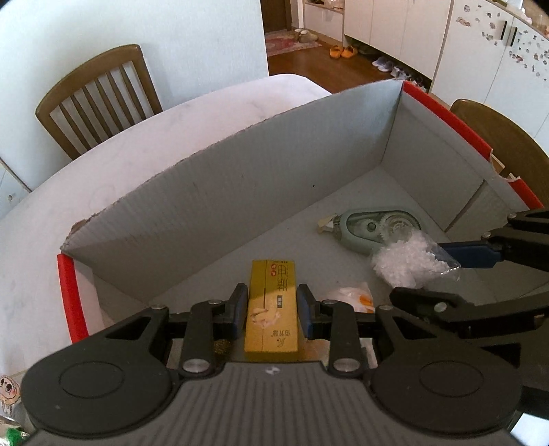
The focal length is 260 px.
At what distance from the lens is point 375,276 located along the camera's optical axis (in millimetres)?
203

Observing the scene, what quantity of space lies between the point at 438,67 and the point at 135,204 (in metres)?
1.977

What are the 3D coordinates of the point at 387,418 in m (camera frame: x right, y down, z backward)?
(0.024, 0.039, -0.039)

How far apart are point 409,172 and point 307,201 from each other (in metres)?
0.107

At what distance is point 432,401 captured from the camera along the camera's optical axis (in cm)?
3.9

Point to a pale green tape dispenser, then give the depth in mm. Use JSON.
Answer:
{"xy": [374, 226], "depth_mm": 209}

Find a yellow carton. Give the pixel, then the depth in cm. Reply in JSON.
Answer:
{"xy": [273, 309], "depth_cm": 15.1}

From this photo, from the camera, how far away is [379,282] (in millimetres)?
200

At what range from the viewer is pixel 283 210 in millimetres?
222

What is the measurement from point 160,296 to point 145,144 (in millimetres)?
221

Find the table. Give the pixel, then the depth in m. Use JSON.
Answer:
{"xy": [166, 137], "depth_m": 0.316}

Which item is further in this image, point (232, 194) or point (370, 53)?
point (370, 53)

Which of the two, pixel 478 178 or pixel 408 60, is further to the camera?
pixel 408 60

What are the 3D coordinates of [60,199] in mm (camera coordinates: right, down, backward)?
(-317, -43, -286)

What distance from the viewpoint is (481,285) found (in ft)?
0.602

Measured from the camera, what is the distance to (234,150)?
5.81 inches

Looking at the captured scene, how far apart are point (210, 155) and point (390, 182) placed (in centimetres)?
19.2

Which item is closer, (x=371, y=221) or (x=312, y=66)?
(x=371, y=221)

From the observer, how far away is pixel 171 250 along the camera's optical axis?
177 millimetres

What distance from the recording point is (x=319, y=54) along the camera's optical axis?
76.79 inches
